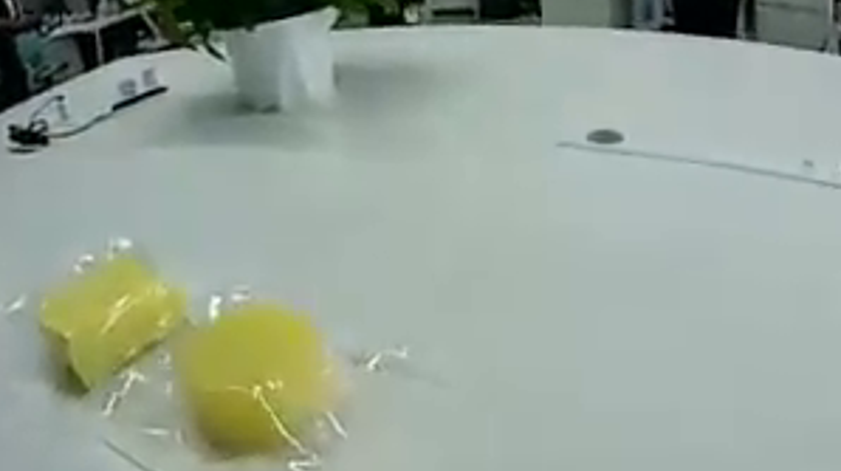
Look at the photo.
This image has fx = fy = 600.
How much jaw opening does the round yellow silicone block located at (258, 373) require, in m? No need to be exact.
0.08
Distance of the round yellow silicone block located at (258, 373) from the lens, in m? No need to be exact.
0.28
